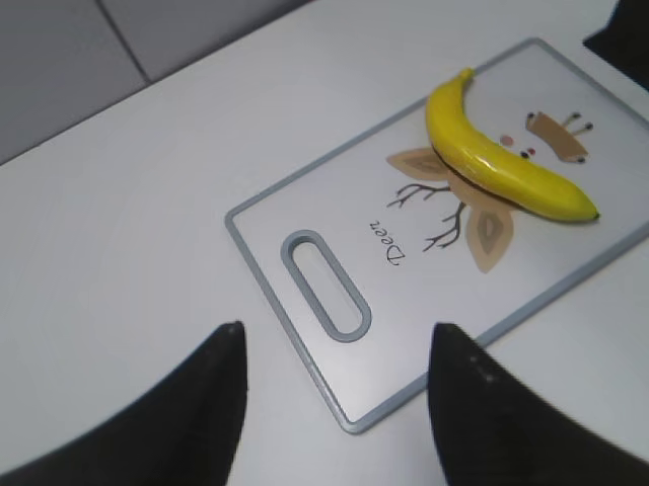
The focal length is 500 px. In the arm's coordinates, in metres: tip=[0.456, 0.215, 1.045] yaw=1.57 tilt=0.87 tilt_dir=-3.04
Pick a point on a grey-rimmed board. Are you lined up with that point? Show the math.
Grey-rimmed board: at (368, 370)
Where the gripper would land, going straight down: (374, 458)
Error right in the image ≈ -0.002 m
Error up in the image ≈ 0.060 m
Image right, in the arm's axes = (cos(yaw), sin(yaw)) = (cos(1.57), sin(1.57)) = (0.001, 1.000)
Image up, in the arm's axes = (-sin(yaw), cos(yaw)) = (-1.000, 0.001)
Move = error right × image right + error up × image up = -0.002 × (0.001, 1.000) + 0.060 × (-1.000, 0.001) = (-0.060, -0.002) m
Target = tip + move = (0.456, 0.215) + (-0.060, -0.002) = (0.396, 0.213) m
Distance to move = √((-0.060)² + (-0.002)²) = 0.060 m
Lined up (within 0.02 m)? 0.060 ≥ 0.02, so no
